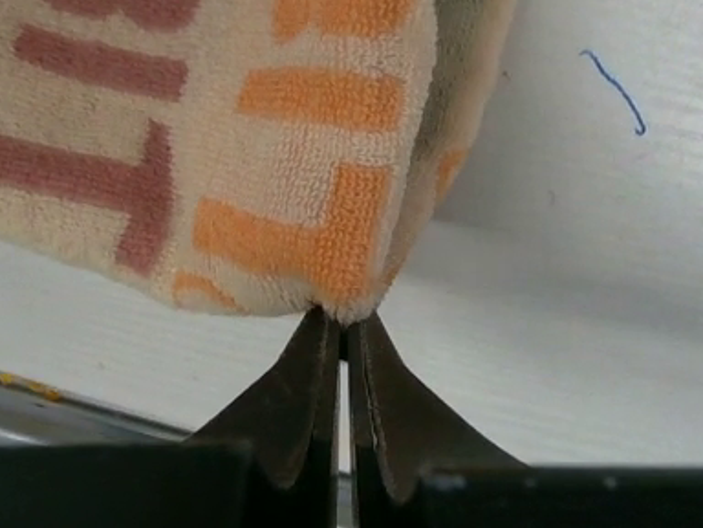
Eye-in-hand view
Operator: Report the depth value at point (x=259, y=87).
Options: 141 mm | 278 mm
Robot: 141 mm
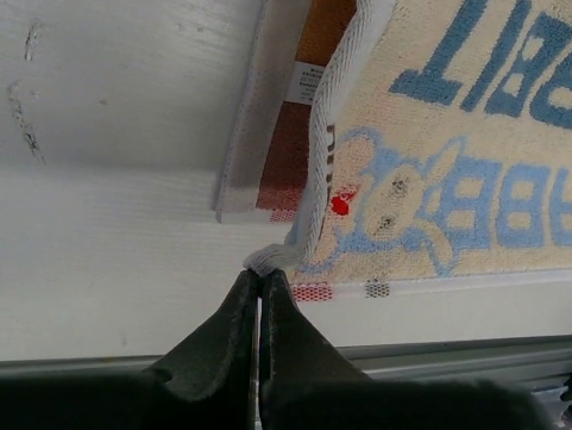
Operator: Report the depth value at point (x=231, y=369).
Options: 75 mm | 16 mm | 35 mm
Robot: 75 mm
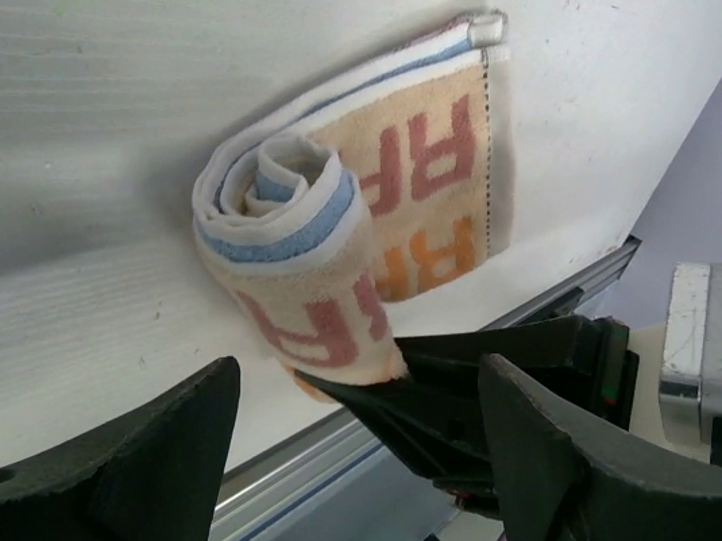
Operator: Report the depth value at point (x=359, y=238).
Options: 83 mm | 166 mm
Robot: 166 mm
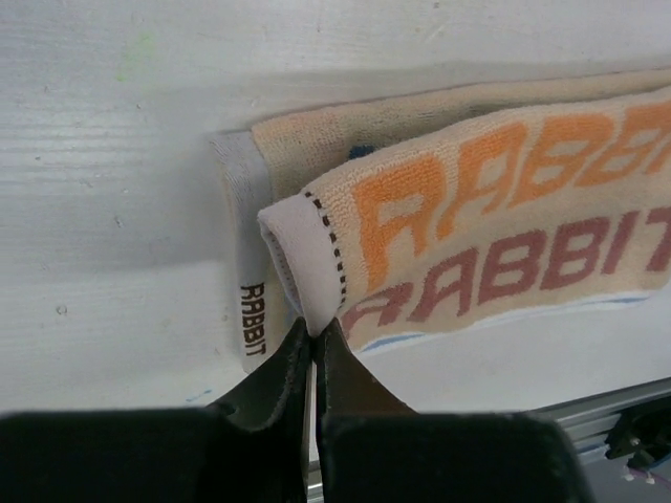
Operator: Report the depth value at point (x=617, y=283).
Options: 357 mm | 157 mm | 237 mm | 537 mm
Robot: 237 mm
